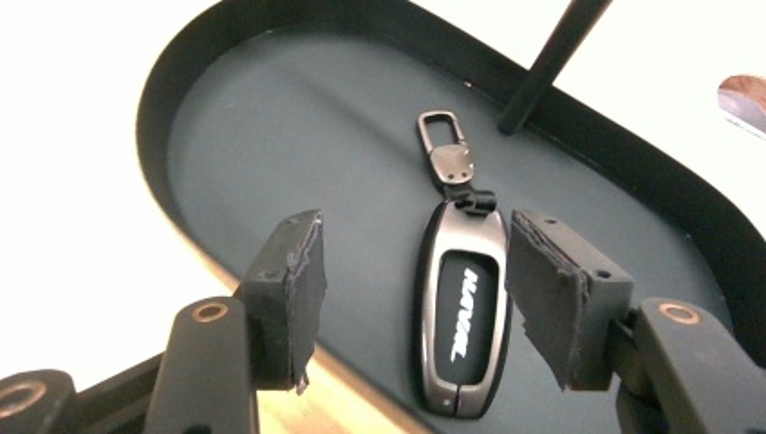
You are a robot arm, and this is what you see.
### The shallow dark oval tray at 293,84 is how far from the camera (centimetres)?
about 21.0 cm

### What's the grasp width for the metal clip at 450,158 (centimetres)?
about 2.2 cm

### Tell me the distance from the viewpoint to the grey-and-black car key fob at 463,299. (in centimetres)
about 16.0 cm

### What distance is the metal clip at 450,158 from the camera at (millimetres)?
about 195 mm

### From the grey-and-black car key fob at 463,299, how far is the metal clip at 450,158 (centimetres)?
about 7.2 cm

